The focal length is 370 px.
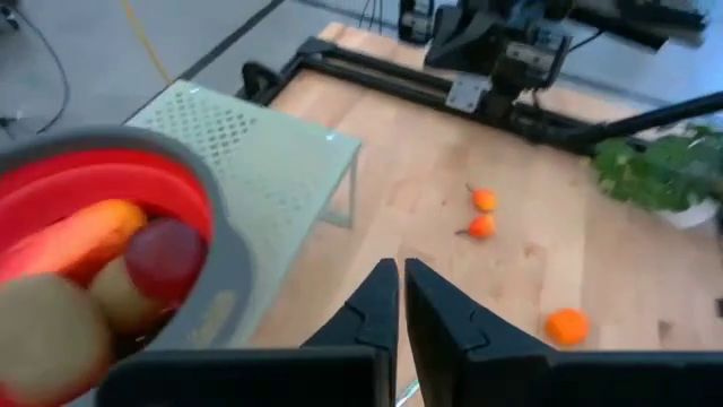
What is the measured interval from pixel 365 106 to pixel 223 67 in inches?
65.21

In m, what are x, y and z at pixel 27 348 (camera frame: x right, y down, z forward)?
(-0.163, 0.068, 0.175)

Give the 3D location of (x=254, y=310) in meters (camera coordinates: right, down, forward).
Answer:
(-0.080, 0.075, 0.267)

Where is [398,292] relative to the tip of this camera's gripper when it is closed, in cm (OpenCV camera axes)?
(-0.2, 0.0, -2.6)

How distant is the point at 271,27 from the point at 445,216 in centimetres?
215.7

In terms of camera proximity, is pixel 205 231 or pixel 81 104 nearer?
pixel 205 231

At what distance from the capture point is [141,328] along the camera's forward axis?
21.4cm

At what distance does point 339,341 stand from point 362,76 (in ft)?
2.172

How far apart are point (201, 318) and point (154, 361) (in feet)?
0.538

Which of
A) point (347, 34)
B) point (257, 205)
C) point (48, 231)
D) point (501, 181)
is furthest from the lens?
point (347, 34)

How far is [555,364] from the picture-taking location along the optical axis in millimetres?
35

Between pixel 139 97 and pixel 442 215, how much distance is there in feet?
6.413

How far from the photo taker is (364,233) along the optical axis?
490 millimetres

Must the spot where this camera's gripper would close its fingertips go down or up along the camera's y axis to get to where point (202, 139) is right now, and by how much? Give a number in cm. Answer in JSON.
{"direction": "up", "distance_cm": 8.6}

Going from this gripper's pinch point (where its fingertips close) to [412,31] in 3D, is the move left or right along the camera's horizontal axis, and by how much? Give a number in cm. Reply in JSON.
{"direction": "right", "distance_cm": 4.5}

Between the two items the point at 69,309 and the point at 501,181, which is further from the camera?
the point at 501,181

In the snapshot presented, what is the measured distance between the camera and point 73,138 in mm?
256

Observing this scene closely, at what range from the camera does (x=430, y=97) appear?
0.644 meters

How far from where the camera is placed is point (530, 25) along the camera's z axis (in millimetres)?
343

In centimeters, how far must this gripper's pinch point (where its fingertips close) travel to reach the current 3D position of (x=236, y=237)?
12.9

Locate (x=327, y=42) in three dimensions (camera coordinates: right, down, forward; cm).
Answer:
(-7.2, -31.8, 70.4)

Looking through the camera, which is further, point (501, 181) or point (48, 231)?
point (501, 181)

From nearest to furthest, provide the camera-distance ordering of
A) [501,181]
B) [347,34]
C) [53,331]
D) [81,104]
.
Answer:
[53,331] → [501,181] → [347,34] → [81,104]

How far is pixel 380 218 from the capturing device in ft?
1.656

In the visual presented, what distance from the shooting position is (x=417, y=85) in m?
0.669

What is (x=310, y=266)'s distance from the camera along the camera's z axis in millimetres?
457

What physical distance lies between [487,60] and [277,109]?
1.232 feet
